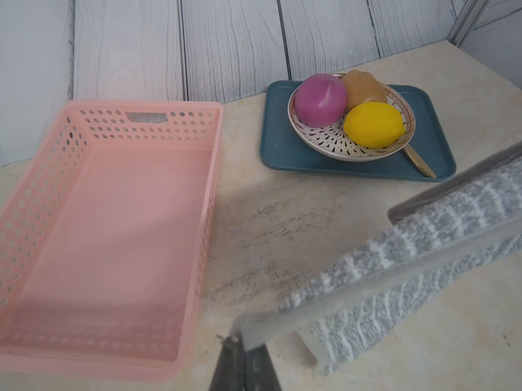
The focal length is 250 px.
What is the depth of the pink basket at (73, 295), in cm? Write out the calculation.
Physical span ≈ 34.2 cm
Opposite edges: (51, 373), (79, 100)
Span in pixels = √((79 - 51)² + (373 - 100)²) = 274 px
Depth = focal length · physical span / span in pixels = 250 · 34.2 / 274 = 31.2 cm
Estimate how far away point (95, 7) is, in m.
0.37
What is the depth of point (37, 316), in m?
0.30
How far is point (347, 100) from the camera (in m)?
0.41
